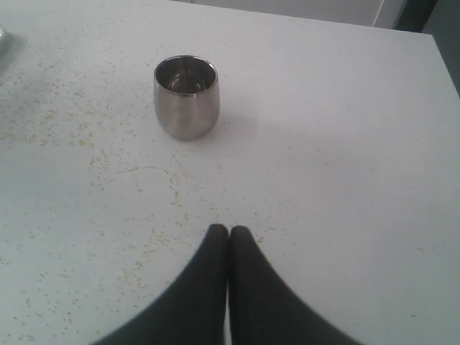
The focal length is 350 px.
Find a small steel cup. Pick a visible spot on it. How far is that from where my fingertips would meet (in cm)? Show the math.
Where the fingertips would meet: at (227, 251), depth ≈ 12.0 cm
Small steel cup: at (185, 84), depth ≈ 40.6 cm
Ahead = object depth - fingertip depth = 40.6 - 12.0 = 28.6 cm
Right of the fingertips ≈ -4.9 cm
Down from the fingertips ≈ -11.5 cm
Straight-line distance = √(ahead² + right² + down²) = √(28.6² + (-4.9)² + (-11.5)²) = 31.2 cm
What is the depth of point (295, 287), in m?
0.312
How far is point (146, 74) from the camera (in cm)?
48.8
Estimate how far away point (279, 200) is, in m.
0.368
